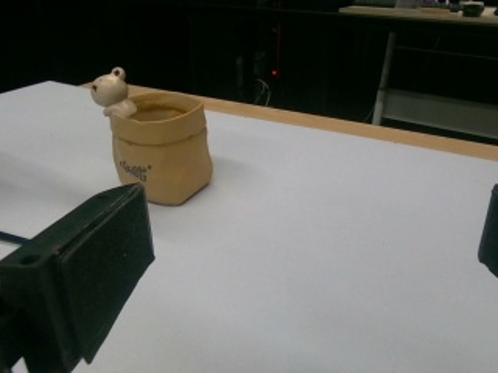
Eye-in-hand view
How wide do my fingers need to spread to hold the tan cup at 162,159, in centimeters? 7.7 centimeters
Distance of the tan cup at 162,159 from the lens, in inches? 10.3 inches
